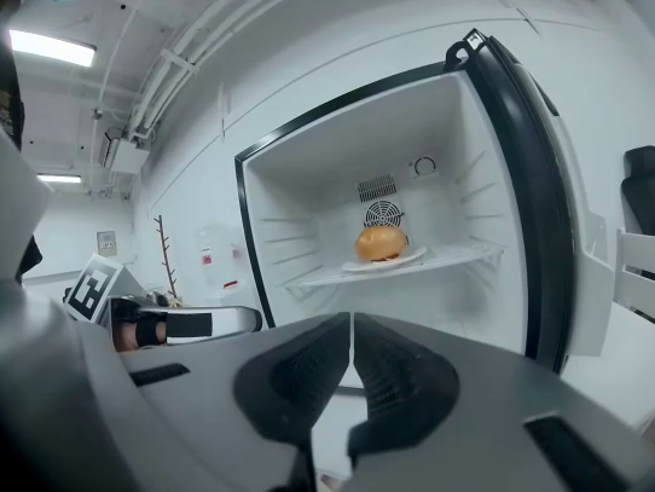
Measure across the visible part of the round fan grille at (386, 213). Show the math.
Actual size ~ 8.5 cm
Edge pixels: (366, 213), (403, 213)
Apparent size = 403 - 366 = 37 px
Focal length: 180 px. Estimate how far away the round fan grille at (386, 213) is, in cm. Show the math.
Distance from the camera = focal length * actual size / apparent size = 180 * 8.5 / 37 = 41.4 cm
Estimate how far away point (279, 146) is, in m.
0.276
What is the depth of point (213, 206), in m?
1.320
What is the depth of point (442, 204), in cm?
38.2
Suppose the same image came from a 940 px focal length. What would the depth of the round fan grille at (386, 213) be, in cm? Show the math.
Distance from the camera = focal length * actual size / apparent size = 940 * 8.5 / 37 = 215.9 cm
